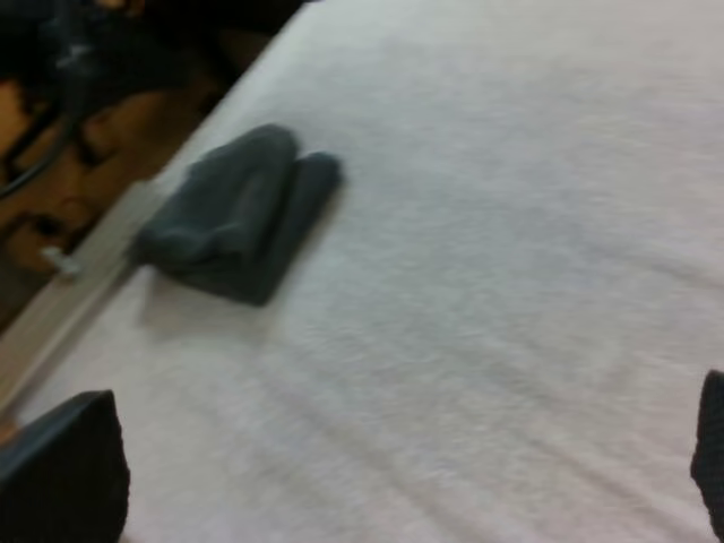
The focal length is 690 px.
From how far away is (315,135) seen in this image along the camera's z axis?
712 mm

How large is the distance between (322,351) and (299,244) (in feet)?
0.395

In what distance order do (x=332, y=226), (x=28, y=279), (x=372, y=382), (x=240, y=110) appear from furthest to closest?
(x=28, y=279), (x=240, y=110), (x=332, y=226), (x=372, y=382)

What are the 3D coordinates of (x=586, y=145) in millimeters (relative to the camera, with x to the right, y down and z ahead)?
(174, -110, 558)

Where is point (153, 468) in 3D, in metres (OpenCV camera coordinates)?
(-0.179, 0.154, 0.572)

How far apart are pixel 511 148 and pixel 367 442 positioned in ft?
0.907

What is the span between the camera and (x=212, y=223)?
0.657m

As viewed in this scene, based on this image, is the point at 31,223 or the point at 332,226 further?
the point at 31,223

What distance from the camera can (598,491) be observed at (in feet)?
1.377

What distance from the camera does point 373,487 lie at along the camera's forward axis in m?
0.481

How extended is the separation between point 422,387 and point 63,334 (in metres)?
0.399

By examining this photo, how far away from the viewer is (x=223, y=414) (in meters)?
0.570

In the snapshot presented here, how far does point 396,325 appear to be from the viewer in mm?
544

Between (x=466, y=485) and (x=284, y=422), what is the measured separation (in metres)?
0.158

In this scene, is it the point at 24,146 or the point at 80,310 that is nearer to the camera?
the point at 80,310

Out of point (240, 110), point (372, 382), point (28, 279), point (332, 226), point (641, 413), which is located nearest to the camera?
point (641, 413)

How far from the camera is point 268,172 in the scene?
64.5 cm

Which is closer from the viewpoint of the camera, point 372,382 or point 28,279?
point 372,382

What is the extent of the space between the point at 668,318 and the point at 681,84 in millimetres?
209

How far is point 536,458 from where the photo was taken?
1.460 ft

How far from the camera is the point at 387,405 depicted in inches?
20.08

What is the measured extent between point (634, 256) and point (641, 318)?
50 mm

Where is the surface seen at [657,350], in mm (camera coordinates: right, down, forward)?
(186, 44, 449)
